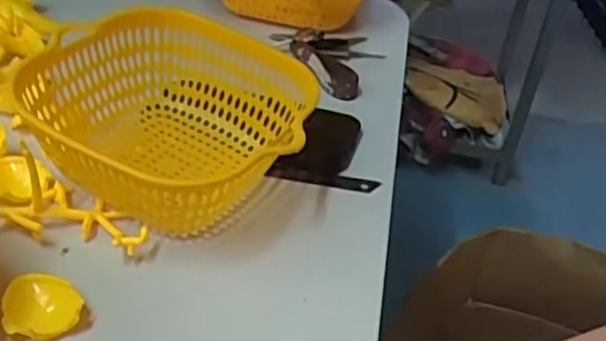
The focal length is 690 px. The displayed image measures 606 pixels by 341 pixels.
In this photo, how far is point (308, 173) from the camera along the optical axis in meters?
0.493

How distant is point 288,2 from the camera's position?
68.3 centimetres

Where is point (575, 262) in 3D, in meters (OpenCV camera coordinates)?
(0.389, 0.132, 0.985)

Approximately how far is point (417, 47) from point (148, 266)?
1.589 meters

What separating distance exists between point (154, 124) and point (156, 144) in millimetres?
21

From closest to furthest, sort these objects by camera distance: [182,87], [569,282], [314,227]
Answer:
[314,227] < [182,87] < [569,282]

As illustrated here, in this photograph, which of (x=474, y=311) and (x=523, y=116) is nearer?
(x=474, y=311)

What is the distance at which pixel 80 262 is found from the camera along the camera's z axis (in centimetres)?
40.6

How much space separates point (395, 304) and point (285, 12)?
546mm

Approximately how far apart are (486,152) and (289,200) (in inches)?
56.03

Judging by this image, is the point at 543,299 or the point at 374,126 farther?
the point at 543,299

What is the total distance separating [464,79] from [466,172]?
0.247 meters

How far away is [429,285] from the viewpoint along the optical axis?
1.055 metres

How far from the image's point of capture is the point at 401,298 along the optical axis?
106.4 cm

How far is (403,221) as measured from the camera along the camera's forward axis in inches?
72.48

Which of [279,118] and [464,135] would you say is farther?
[464,135]

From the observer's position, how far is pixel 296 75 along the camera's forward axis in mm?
474

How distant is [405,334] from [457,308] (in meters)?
0.090

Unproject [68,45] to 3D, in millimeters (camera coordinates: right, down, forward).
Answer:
(-152, -81, 449)

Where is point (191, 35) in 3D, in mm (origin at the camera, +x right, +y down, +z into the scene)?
(-82, -99, 504)

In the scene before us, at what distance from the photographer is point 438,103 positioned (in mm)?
1708

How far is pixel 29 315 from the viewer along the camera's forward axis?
0.356 m

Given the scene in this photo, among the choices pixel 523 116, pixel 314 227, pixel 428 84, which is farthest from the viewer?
pixel 523 116
